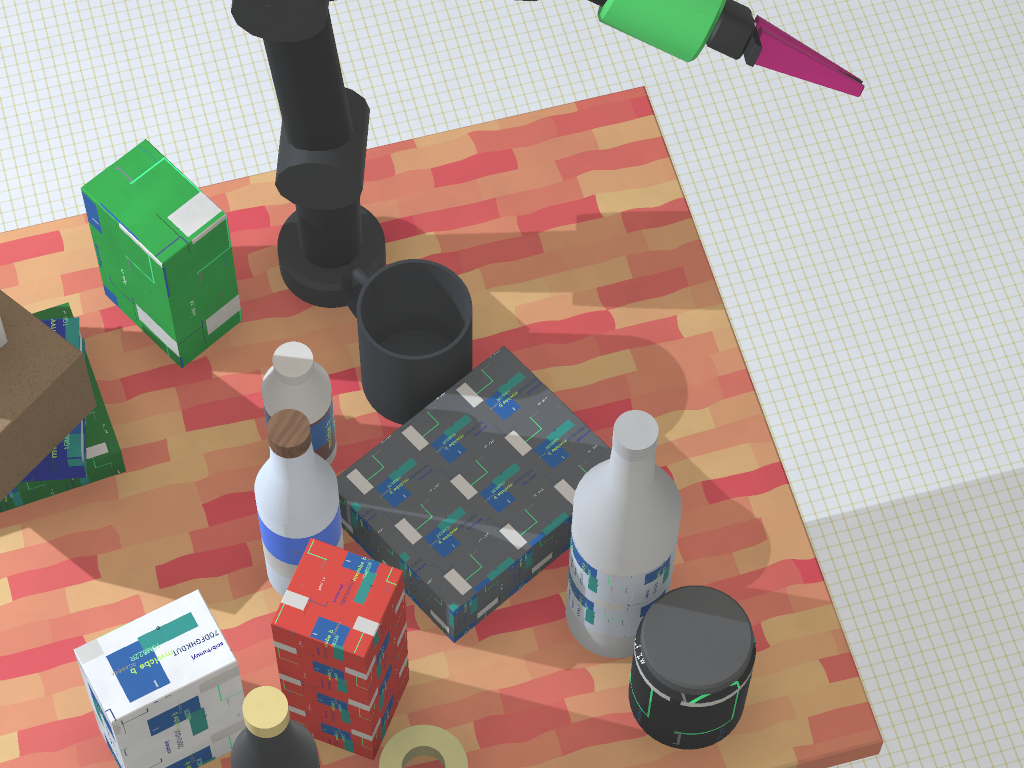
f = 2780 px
Please identify which of the mug at <410, 326> and the box at <165, 687> is nearest the camera.
1. the box 2. the mug
1
How far into the scene is the bottle at <294, 497>, counting from the camera?
1. 21 feet 2. 6 feet 3. 12 feet
2
Compute the depth of the spot at <718, 649> in camera coordinates.
1. 15 feet 2. 24 feet 3. 6 feet 4. 10 feet
3
Tell me the distance from the viewpoint to the spot at <189, 312>.
1. 5 feet 2. 7 feet
2
Camera-to-spot at <508, 582> range?
1. 7 feet 2. 13 feet 3. 25 feet 4. 4 feet
1
Using depth, how far is the mug at <410, 326> from the bottle at <294, 497>?
1 foot
